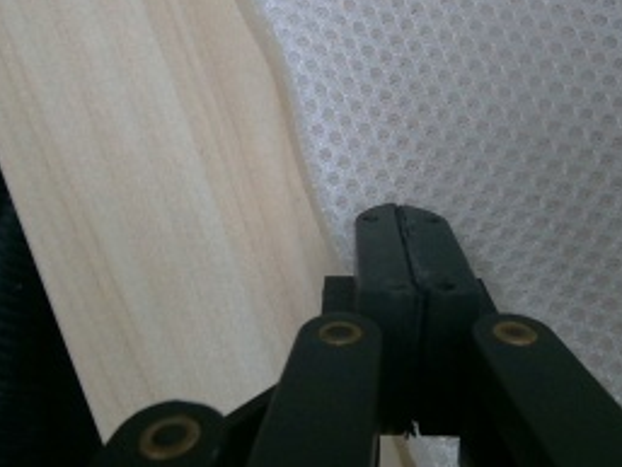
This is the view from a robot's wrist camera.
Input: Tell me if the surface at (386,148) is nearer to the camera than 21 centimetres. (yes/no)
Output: Yes.
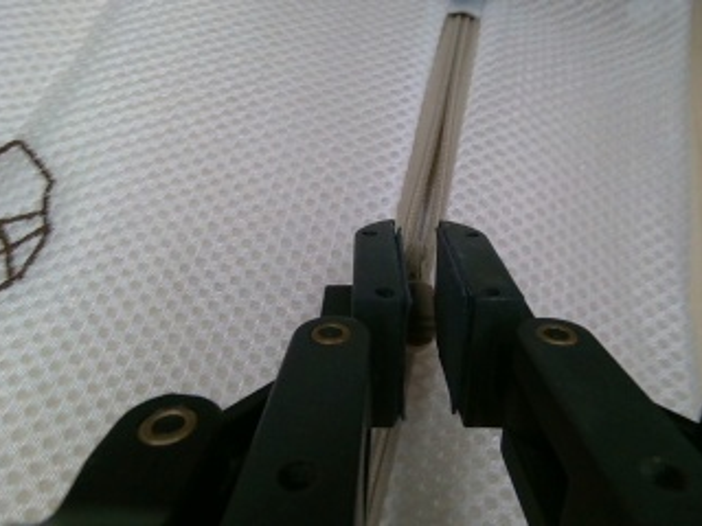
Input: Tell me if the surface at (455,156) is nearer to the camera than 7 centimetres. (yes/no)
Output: No.
